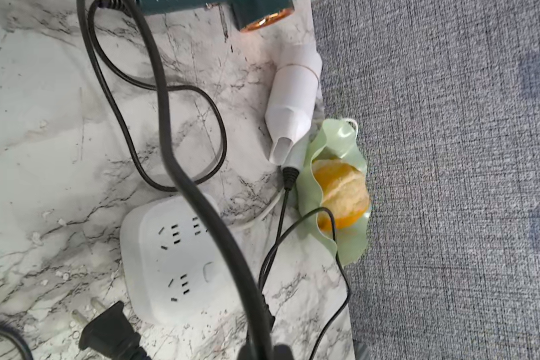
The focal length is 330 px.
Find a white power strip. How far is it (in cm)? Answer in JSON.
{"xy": [174, 268], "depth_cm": 27.9}
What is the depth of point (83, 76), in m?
0.261
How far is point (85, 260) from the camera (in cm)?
24.9
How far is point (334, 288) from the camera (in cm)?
60.7
